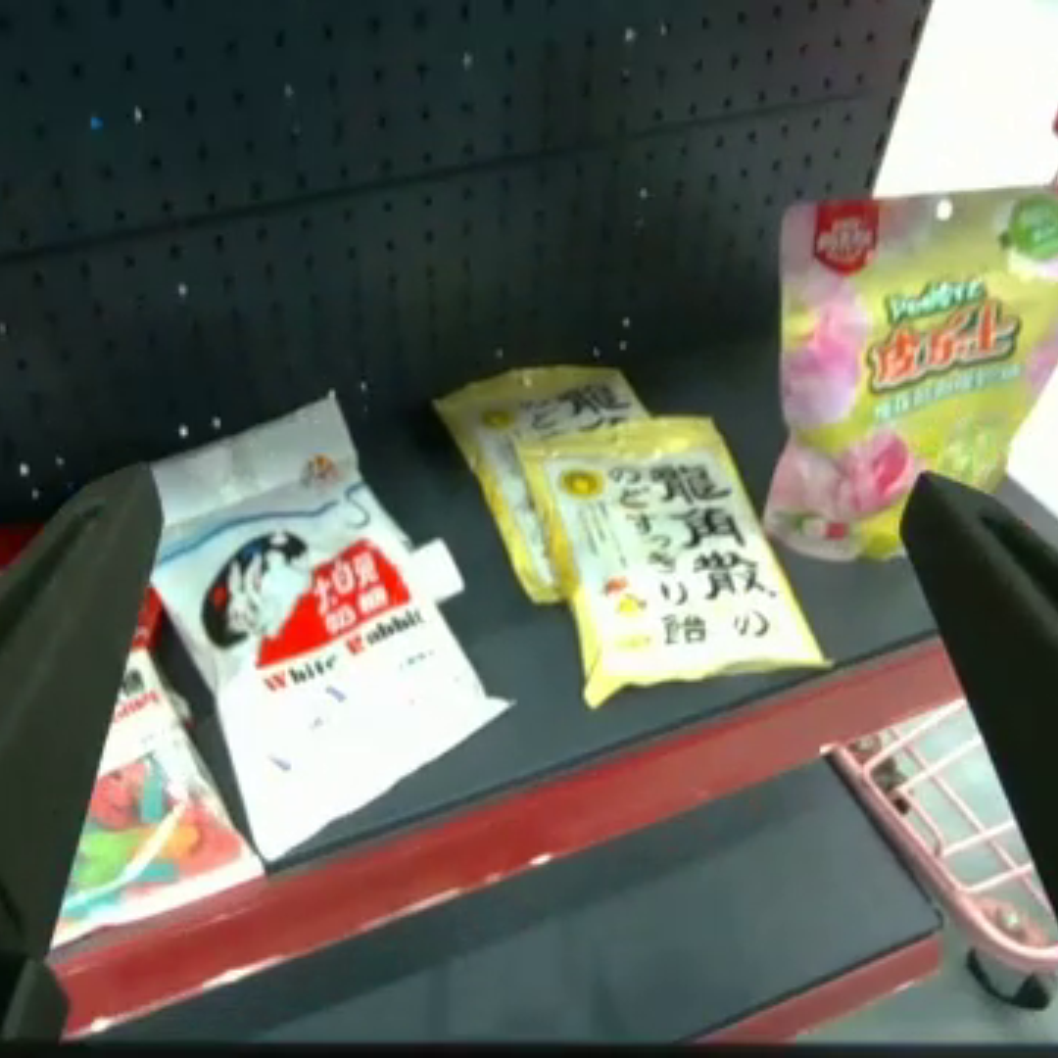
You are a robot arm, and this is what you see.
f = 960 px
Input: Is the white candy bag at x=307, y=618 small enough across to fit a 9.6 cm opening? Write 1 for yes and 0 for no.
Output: 0
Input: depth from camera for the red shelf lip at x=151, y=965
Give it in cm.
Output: 42.7
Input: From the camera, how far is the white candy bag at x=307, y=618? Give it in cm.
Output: 48.6
